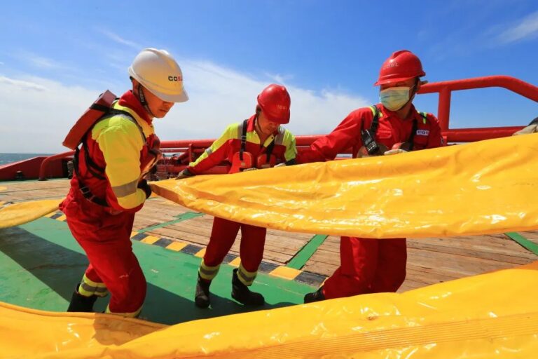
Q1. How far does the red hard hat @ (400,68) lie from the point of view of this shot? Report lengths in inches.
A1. About 70.5 in

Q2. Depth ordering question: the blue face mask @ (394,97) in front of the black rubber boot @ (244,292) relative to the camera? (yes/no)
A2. Yes

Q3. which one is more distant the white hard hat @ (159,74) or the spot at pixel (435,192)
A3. The white hard hat @ (159,74)

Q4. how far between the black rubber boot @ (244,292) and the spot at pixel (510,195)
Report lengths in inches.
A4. About 57.2 in

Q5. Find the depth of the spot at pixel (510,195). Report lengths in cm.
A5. About 126.0 cm

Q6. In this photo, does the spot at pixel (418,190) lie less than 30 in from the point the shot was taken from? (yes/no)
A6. No

